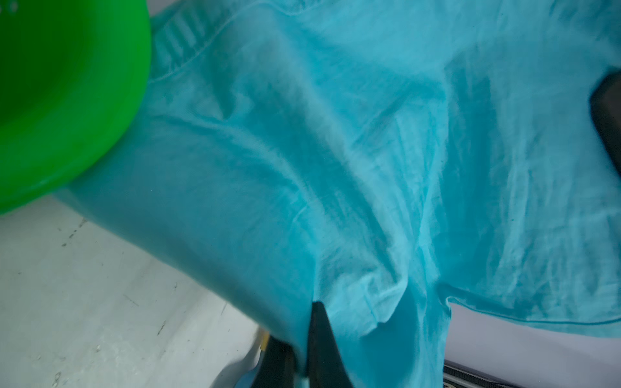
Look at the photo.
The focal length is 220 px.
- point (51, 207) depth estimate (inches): 4.8
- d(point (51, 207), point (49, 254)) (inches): 1.0
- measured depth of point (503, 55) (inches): 5.5
